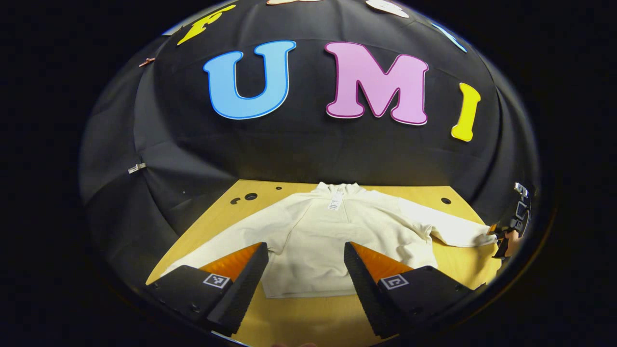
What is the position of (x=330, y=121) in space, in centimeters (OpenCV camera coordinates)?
(7.0, -19.8, 44.8)

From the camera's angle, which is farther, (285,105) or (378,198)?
(378,198)

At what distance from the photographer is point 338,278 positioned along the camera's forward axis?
0.26m

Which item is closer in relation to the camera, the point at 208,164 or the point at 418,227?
the point at 418,227

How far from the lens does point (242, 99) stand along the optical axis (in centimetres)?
41.5

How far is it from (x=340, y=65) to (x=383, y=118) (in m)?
0.23

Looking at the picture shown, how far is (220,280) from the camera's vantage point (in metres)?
0.07

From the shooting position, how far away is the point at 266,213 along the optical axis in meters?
0.47

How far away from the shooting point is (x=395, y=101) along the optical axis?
0.35 m

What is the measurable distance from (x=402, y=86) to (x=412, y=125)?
0.490 feet

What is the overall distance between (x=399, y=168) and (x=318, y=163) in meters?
0.32

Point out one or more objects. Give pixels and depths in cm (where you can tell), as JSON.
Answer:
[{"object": "cream pullover", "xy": [323, 241], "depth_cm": 36.4}, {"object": "counter", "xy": [453, 267]}]

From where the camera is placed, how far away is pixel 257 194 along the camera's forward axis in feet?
1.92

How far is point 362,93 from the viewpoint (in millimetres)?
363

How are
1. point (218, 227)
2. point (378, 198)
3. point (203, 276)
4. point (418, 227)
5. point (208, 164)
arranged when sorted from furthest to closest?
point (208, 164), point (378, 198), point (218, 227), point (418, 227), point (203, 276)

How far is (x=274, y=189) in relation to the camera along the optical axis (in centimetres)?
61.8

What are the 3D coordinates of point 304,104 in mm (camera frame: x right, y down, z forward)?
(-13, -254, 421)

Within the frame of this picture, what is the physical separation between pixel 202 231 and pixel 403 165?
2.468ft
